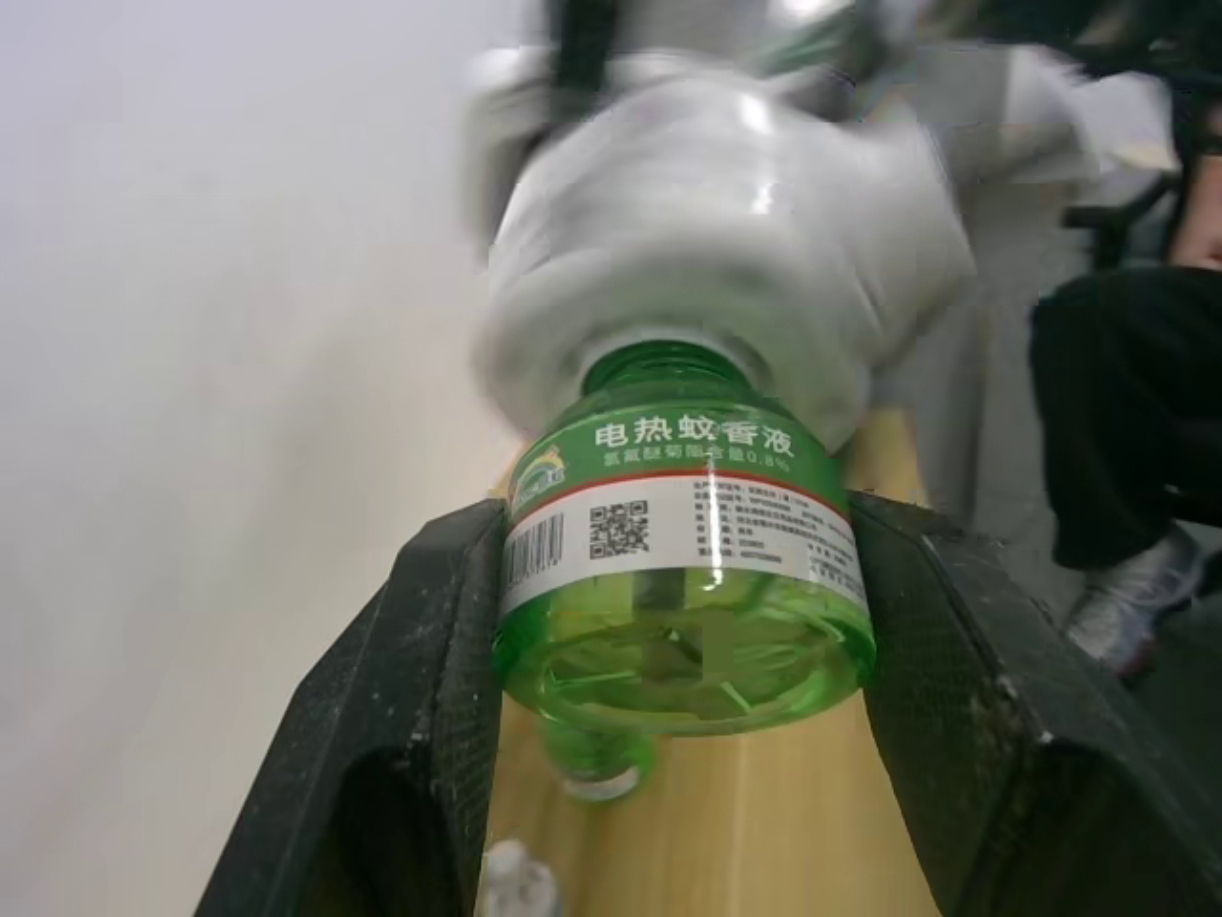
(1) Width across the green liquid bottle, please. (in centimeters)
Solution: 3.8 centimetres
(2) Tell me the distance from the camera to the green liquid bottle. (in centimeters)
Solution: 6.9 centimetres
